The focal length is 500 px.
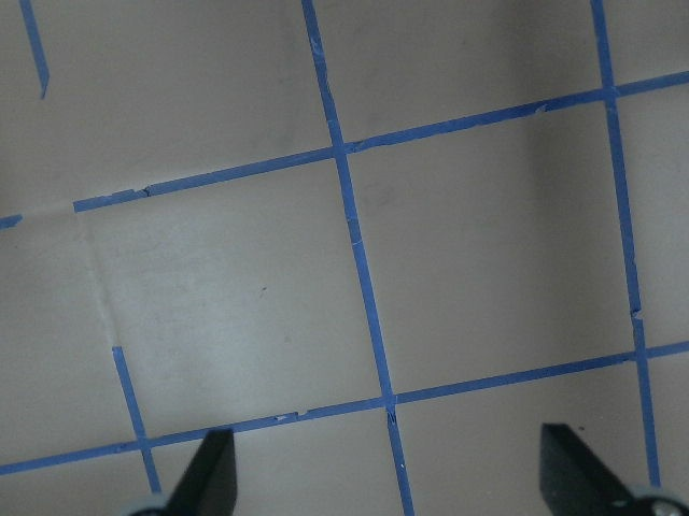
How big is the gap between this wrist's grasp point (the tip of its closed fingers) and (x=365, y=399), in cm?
32.7

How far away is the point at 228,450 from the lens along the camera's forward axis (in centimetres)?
13.7

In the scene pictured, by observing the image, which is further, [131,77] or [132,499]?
[132,499]

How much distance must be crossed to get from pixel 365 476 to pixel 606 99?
414 millimetres

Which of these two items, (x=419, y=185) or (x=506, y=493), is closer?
(x=419, y=185)

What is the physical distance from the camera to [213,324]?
1.544 ft

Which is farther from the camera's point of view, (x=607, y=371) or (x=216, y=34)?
(x=607, y=371)

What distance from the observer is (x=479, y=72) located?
1.405 ft

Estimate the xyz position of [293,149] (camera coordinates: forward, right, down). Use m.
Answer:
(0.443, -0.051, -0.094)

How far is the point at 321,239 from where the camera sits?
455 mm

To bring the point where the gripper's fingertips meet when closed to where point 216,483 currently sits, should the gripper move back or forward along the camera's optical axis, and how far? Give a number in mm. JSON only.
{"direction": "back", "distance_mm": 33}

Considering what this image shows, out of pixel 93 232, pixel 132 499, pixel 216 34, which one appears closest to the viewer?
pixel 216 34

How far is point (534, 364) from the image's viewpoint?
1.532 ft

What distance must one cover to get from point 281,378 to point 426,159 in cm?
24.6

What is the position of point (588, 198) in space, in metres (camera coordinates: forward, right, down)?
(0.442, 0.211, -0.050)

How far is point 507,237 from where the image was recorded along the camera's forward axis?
44.9 cm

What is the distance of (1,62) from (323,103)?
0.951ft

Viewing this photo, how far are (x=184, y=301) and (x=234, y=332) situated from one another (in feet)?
0.180

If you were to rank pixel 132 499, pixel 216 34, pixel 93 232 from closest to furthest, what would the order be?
1. pixel 216 34
2. pixel 93 232
3. pixel 132 499

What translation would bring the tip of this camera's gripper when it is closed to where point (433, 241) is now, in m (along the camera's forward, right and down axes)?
(0.292, 0.064, -0.072)

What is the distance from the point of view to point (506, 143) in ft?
1.433

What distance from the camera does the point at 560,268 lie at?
1.483ft

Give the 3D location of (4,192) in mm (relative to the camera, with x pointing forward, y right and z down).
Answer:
(458, -320, -57)

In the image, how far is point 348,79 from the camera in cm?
43.3

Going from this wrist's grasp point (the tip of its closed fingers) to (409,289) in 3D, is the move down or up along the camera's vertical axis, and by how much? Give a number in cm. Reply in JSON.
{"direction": "up", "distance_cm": 2.8}

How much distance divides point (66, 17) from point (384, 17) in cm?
27.8

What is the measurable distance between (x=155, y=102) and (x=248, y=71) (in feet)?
0.287
